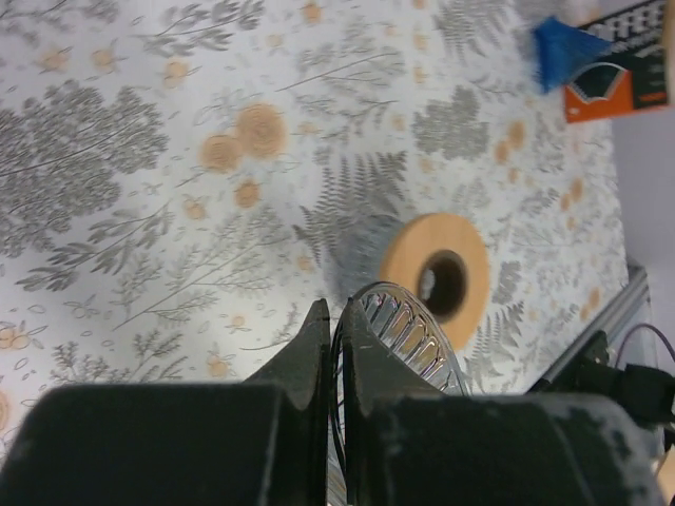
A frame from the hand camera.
Pixel column 160, row 159 lies at roughly 30.6 centimeters from the camera.
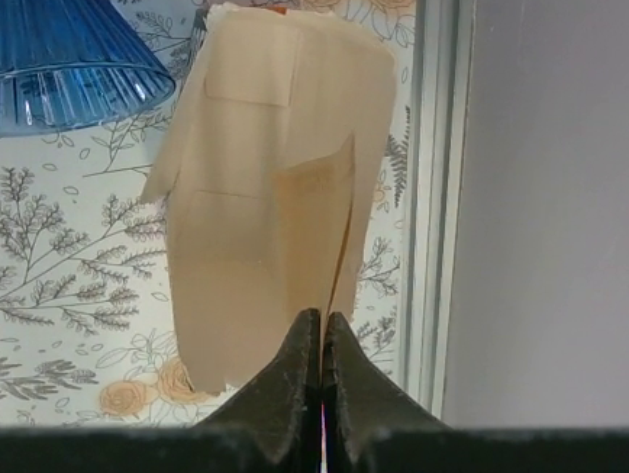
Pixel column 383, row 244 lies at roughly 36.1 centimeters from the camera.
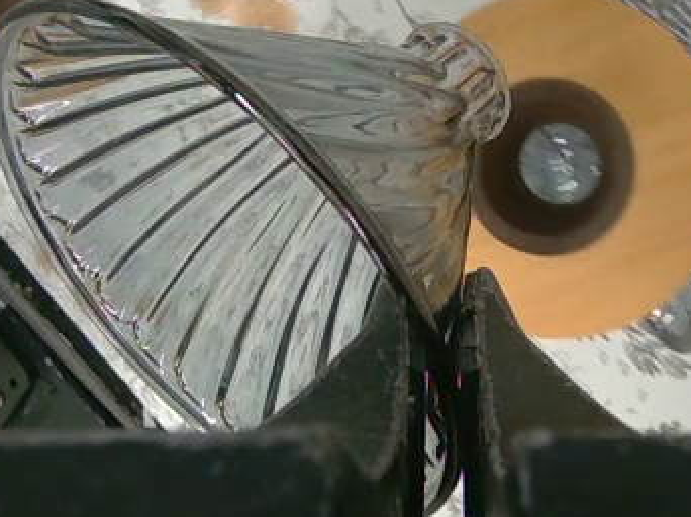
Pixel column 95, row 295 lies at roughly 18.8 centimeters from the camera.
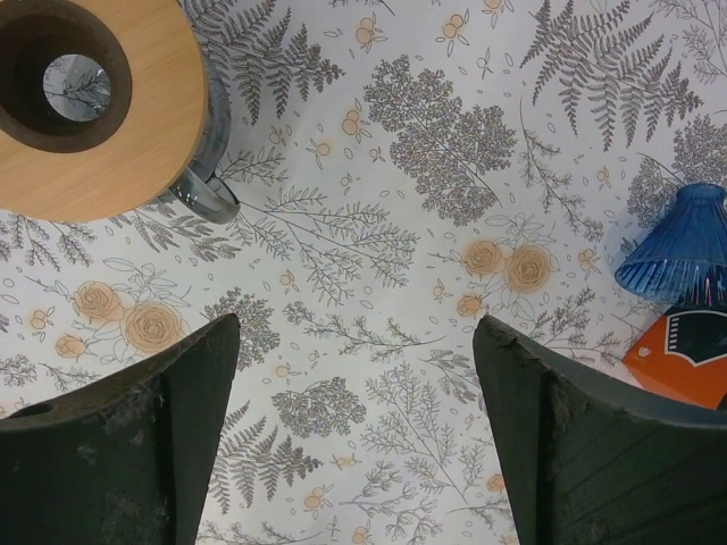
Pixel column 198, row 136 lies at roughly 19.9 centimeters from the camera.
